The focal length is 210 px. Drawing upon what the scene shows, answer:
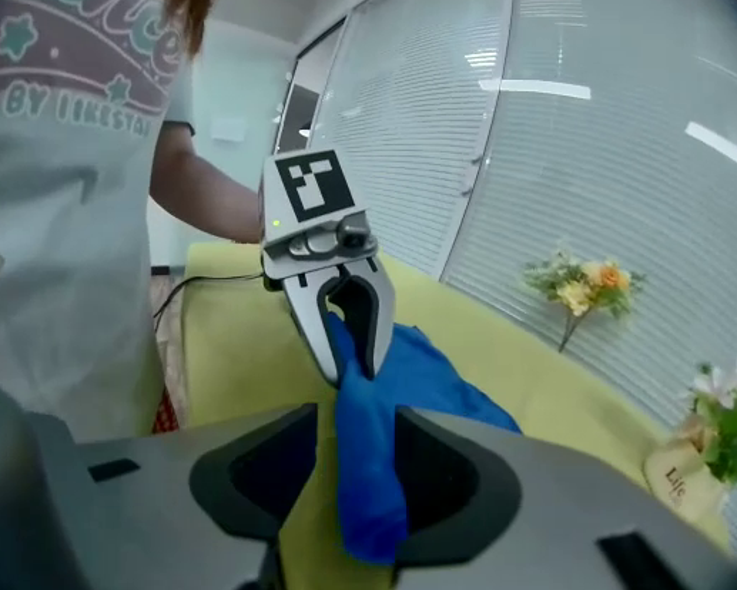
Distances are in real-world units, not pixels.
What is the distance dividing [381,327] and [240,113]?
7.564 feet

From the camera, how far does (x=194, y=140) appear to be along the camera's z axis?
1.245 m

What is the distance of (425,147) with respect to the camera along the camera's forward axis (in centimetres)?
64.4

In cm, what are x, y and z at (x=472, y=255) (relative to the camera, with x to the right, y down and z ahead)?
(29.3, -11.1, 57.7)

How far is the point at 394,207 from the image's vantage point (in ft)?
2.505

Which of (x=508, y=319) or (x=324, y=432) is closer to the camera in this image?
(x=324, y=432)

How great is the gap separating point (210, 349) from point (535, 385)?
40.0 cm

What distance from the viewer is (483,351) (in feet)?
1.012

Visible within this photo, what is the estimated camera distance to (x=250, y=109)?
1412 mm

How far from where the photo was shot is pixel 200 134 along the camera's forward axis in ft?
4.107

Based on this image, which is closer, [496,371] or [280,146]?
[496,371]

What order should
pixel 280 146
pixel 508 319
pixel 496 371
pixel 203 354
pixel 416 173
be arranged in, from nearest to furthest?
pixel 203 354 → pixel 496 371 → pixel 508 319 → pixel 416 173 → pixel 280 146

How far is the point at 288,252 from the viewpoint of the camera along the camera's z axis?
169 millimetres

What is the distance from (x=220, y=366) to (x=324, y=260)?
126 mm

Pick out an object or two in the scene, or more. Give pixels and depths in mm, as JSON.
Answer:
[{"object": "towel", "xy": [441, 378], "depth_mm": 213}]

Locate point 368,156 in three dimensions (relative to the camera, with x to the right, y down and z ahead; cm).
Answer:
(0.6, -60.0, 84.3)

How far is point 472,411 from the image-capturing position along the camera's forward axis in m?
0.175

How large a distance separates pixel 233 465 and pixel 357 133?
117.0cm
